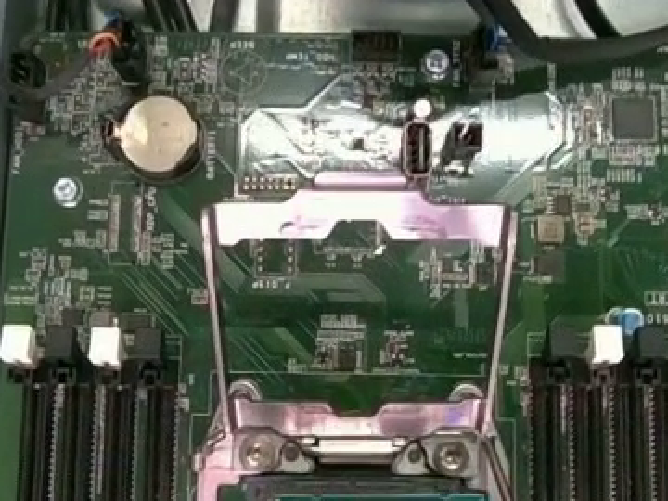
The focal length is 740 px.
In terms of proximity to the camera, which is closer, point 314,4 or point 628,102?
point 628,102

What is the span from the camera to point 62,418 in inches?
6.98

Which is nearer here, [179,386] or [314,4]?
[179,386]

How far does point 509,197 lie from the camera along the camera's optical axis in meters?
0.190

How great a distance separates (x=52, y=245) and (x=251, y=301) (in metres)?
0.053

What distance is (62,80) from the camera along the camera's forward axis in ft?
0.577

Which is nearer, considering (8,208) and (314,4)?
(8,208)

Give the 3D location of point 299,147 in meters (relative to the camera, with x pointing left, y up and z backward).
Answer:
(0.009, 0.026, -0.192)

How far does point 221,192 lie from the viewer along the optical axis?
0.625 ft

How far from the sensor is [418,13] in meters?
0.213

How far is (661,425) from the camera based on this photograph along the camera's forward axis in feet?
0.573

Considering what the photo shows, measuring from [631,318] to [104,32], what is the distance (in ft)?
0.468

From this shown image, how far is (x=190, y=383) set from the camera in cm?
18.2

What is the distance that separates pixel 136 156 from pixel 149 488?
8.2 cm

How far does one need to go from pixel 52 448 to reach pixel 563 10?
18.1 centimetres

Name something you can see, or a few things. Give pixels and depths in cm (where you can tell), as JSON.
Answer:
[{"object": "round silver battery", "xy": [160, 132], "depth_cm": 18.6}, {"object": "green board", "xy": [620, 223], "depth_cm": 18.8}, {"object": "cpu cover", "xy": [360, 218]}]

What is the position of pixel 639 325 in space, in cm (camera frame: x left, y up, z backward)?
(-6.9, -1.7, -16.6)

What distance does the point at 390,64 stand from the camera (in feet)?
0.645
